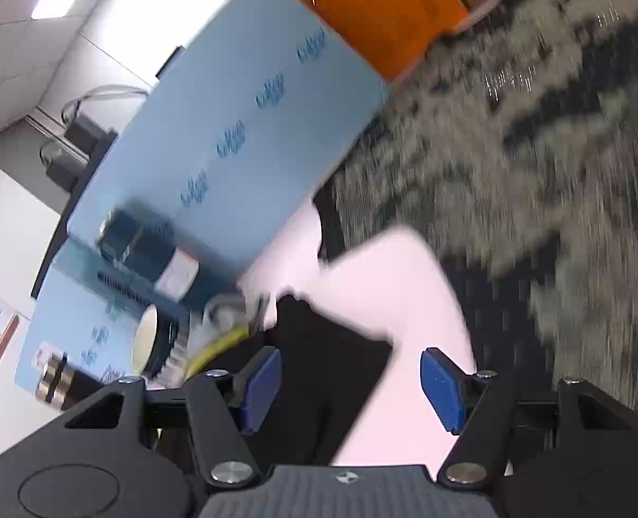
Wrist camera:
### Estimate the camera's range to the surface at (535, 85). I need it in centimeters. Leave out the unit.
31.4

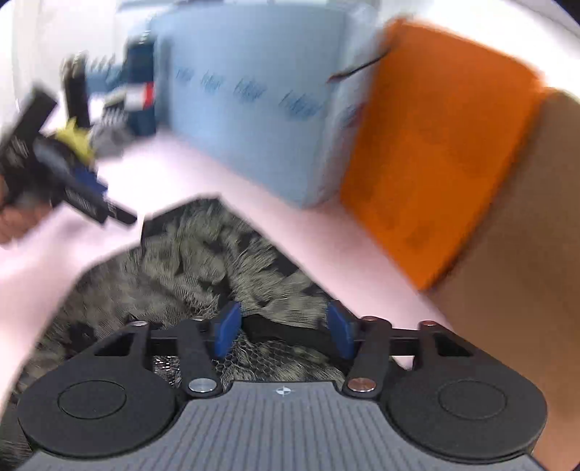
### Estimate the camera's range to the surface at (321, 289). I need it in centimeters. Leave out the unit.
27.7

